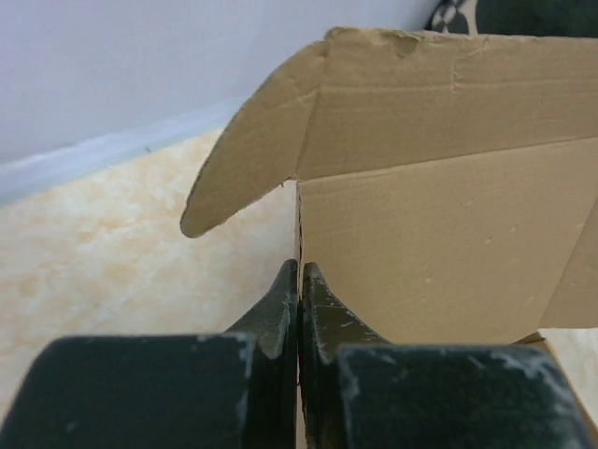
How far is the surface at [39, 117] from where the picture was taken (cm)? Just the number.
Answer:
34.1
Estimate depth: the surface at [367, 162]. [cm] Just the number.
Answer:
14.7
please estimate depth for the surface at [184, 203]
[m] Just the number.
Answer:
0.388
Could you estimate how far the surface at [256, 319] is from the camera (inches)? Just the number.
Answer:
3.5
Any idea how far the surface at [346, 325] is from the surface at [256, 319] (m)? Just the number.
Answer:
0.022
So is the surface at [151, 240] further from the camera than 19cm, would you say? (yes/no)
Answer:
yes
